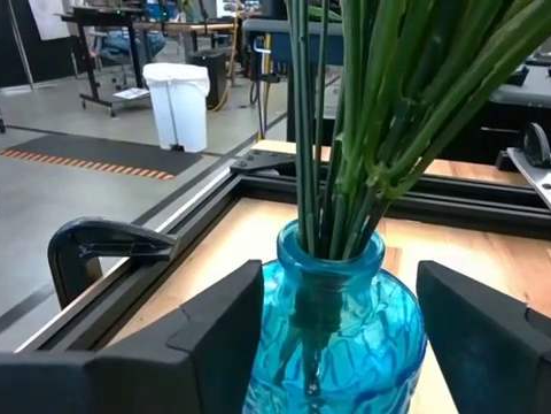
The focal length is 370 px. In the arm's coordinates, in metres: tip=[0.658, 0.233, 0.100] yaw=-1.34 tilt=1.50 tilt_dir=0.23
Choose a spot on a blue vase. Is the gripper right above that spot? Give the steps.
Blue vase: pixel (342, 338)
Where the gripper would land: below the image
Error right in the image ≈ -0.001 m
Error up in the image ≈ -0.016 m (measured parallel to the ground, though from here the point appears above the landing spot)
Image right, in the arm's axes = (cos(yaw), sin(yaw)) = (cos(-1.34), sin(-1.34)) = (0.229, -0.973)
Image up, in the arm's axes = (-sin(yaw), cos(yaw)) = (0.973, 0.229)
Move = error right * image right + error up * image up = -0.001 * (0.229, -0.973) + (-0.016) * (0.973, 0.229) = (-0.016, -0.003) m
New position = tip + move = (0.658, 0.233) + (-0.016, -0.003) = (0.642, 0.230) m
Length of the move = sqrt((-0.016)^2 + (-0.003)^2) = 0.016 m
Lined up (within 0.02 m)? 0.016 < 0.02, so yes
